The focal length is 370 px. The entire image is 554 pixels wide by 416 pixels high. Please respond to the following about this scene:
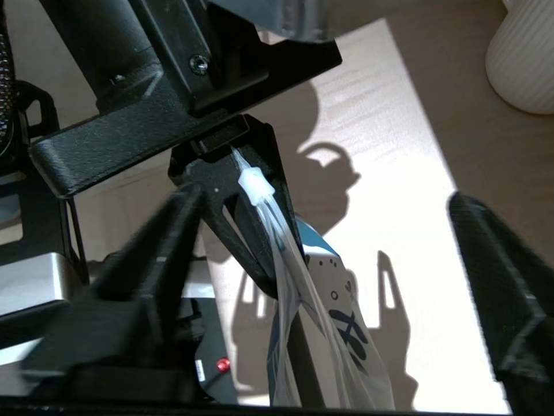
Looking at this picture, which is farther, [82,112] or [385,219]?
[82,112]

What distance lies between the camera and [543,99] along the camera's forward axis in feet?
0.900

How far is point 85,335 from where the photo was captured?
0.216ft

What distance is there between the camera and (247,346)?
278 mm

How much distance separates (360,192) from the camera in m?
0.298

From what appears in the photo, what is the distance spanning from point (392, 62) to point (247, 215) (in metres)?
0.246

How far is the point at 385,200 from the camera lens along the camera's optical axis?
29.3 cm

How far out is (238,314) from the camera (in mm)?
287

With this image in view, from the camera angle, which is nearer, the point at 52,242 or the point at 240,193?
the point at 240,193

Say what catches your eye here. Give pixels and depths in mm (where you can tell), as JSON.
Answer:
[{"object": "hanging bag", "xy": [329, 323]}, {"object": "white slider", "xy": [256, 186], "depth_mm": 142}]

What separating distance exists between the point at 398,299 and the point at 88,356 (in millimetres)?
244

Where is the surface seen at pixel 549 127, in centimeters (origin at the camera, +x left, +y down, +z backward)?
(-22.3, -6.6, -29.1)

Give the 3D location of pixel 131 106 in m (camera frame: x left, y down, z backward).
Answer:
(0.043, -0.030, -0.114)

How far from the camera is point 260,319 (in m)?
0.281

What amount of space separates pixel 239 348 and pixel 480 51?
31.9 cm

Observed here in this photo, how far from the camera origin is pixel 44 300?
0.396m

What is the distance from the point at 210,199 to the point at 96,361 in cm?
8.8

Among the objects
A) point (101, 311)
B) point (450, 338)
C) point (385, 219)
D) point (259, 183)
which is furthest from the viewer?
point (385, 219)
